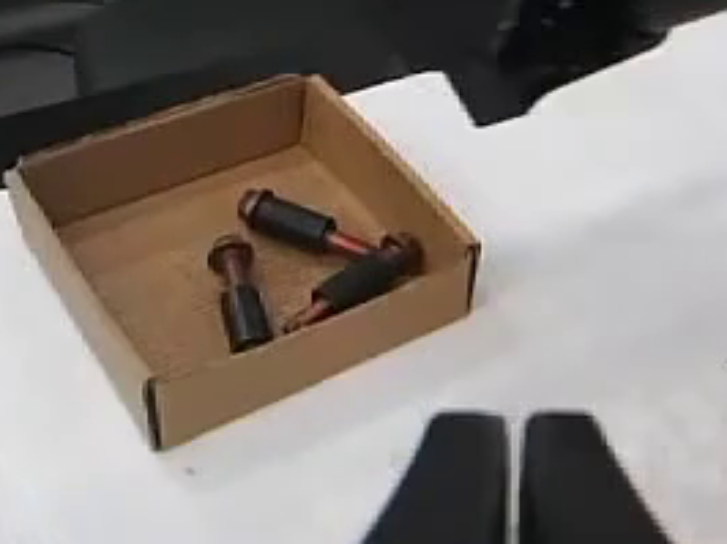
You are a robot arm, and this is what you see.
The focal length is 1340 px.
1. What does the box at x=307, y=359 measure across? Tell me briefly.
Approximately 15.9 cm.
